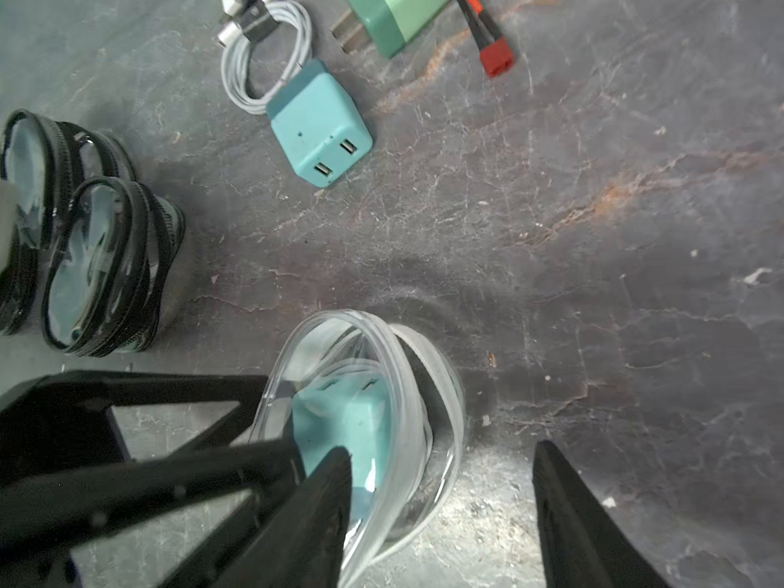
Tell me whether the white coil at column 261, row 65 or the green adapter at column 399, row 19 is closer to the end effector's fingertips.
The green adapter.
